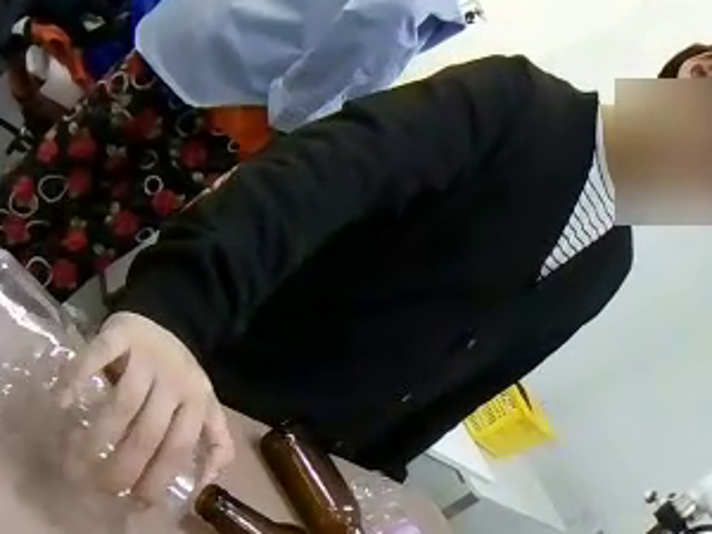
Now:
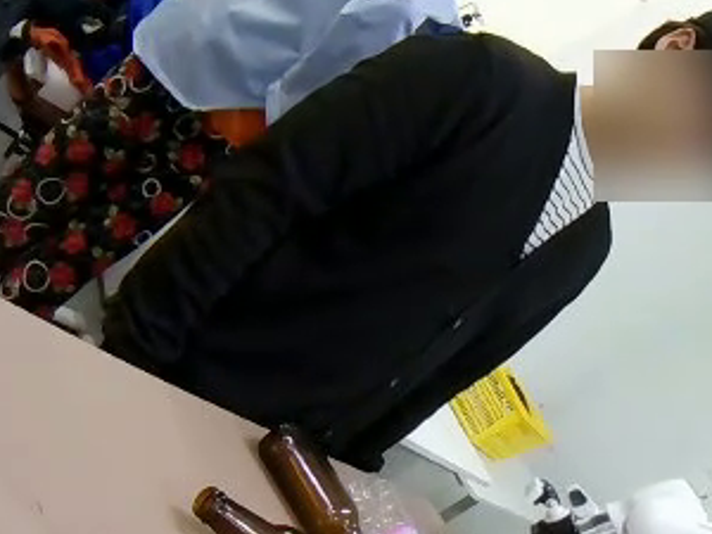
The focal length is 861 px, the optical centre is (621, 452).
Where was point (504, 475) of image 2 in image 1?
[506, 472]
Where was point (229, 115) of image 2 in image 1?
[231, 112]
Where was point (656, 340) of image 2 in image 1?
[658, 338]
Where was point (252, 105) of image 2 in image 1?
[255, 102]
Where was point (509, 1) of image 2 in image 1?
out of view
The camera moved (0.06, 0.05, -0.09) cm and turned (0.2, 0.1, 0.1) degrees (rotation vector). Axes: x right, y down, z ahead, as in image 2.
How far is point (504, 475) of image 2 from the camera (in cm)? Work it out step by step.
Match in image 1: (506, 472)
Lens distortion: small
Corrected for the turn = (506, 472) rotated by (-0.2, -0.1, -0.1) degrees = (504, 475)
Disparity in x = 504 - 504 = 0 px, too small to triangulate
Depth by eye ~ 244.3 cm
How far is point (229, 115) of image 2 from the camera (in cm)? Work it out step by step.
Match in image 1: (231, 112)
Lens distortion: too large to triangulate
Depth by eye ~ 122.5 cm
